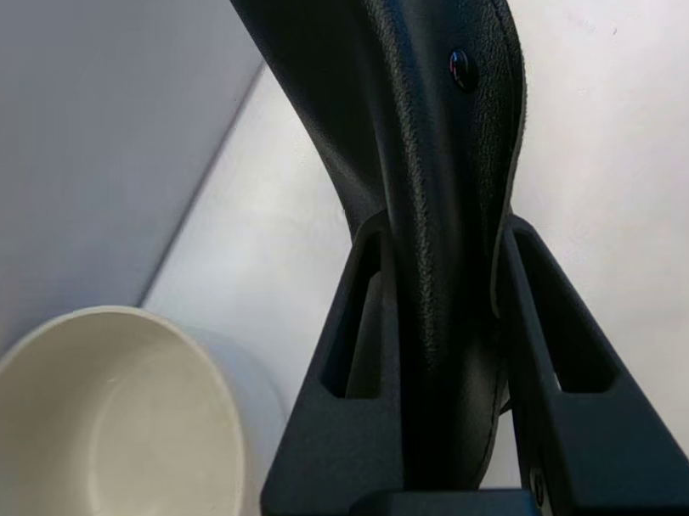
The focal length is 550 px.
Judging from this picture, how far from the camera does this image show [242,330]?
10.16 inches

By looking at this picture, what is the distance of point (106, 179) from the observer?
0.232 m

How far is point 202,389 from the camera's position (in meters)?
0.253

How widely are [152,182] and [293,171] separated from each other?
63 mm

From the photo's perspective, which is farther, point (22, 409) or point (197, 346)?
point (22, 409)

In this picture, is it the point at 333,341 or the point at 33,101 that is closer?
the point at 333,341

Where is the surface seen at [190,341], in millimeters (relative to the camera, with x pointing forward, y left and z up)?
(200, 53, -29)

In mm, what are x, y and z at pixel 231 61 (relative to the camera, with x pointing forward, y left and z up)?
(266, 53, 93)

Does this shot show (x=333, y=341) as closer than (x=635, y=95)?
Yes

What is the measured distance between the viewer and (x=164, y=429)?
0.256 metres

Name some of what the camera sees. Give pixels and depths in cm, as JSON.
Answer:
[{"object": "case", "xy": [408, 108], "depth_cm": 9.2}]

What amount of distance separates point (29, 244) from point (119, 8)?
0.092 metres

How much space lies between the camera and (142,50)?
221 millimetres

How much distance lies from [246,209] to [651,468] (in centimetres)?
23.2

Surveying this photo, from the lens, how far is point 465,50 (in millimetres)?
96

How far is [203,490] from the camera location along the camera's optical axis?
24.5cm

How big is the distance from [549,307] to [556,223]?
14.2 centimetres

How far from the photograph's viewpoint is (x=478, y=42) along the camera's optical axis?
97mm
